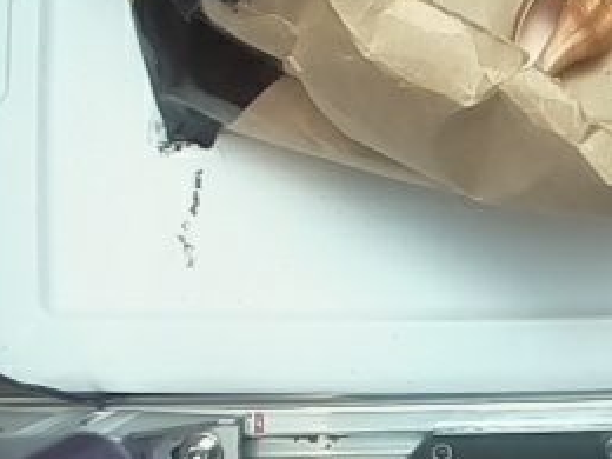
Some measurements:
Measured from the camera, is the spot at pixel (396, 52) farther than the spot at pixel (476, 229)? no
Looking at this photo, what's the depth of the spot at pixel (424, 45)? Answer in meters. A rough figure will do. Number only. 0.17
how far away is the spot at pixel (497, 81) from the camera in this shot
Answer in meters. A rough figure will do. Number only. 0.17
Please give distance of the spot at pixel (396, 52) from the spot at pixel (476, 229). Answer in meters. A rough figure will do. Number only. 0.12
